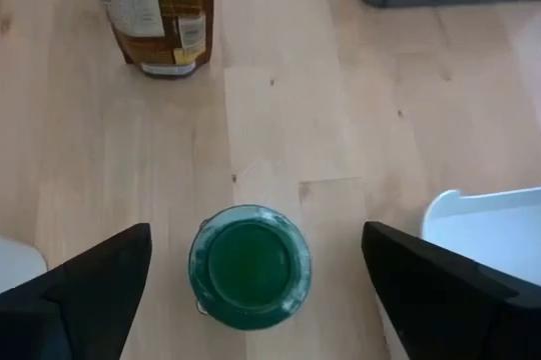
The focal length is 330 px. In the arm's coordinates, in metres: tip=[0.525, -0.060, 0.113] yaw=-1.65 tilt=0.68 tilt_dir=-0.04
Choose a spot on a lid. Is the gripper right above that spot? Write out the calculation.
Lid: at (249, 265)
Going straight down, the gripper lands at: (256, 240)
Gap right in the image ≈ -0.002 m
Gap up in the image ≈ -0.009 m
Image right, in the arm's axes = (cos(yaw), sin(yaw)) = (cos(-1.65), sin(-1.65)) = (-0.079, -0.997)
Image up, in the arm's axes = (-sin(yaw), cos(yaw)) = (0.997, -0.079)
Move = gap right × image right + gap up × image up = -0.002 × (-0.079, -0.997) + (-0.009) × (0.997, -0.079) = (-0.009, 0.003) m
Target = tip + move = (0.525, -0.060) + (-0.009, 0.003) = (0.516, -0.057) m
Length of the move = √((-0.009)² + 0.003²) = 0.009 m
Lined up (within 0.02 m)? 0.009 < 0.02, so yes
